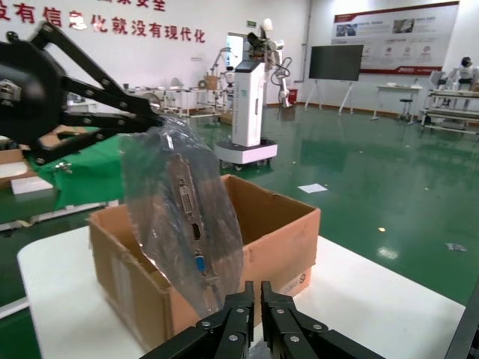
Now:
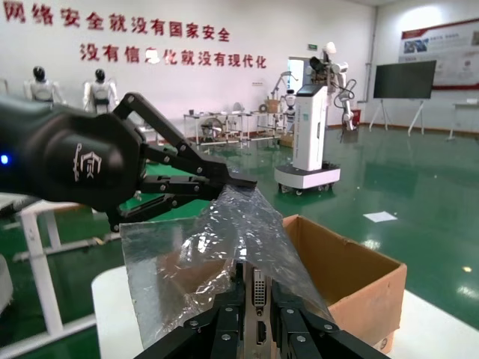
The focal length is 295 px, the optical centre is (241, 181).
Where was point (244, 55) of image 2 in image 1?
[181, 28]
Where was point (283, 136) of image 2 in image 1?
[223, 113]
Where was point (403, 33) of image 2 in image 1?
[336, 16]
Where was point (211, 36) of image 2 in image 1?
[145, 3]
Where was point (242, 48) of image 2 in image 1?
[179, 19]
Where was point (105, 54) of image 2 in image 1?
[18, 13]
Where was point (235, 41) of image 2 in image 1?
[171, 11]
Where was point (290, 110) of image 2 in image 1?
[229, 87]
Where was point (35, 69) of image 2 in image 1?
out of view
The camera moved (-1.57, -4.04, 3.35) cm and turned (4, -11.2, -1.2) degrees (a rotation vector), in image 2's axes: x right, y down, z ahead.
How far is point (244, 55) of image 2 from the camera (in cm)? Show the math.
Same point in image 1: (181, 28)
Lens distortion: small
Corrected for the turn = (181, 28) rotated by (-4, 11.2, 1.2) degrees = (243, 55)
Disparity in x = 243 − 244 = -1 px, too small to triangulate
Depth by eye ≈ 654.7 cm
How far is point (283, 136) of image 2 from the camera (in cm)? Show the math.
Same point in image 1: (223, 113)
Lens distortion: small
Corrected for the turn = (223, 113) rotated by (-4, 11.2, 1.2) degrees = (282, 134)
Disparity in y = 134 − 136 = -2 px, too small to triangulate
Depth by eye ≈ 630.0 cm
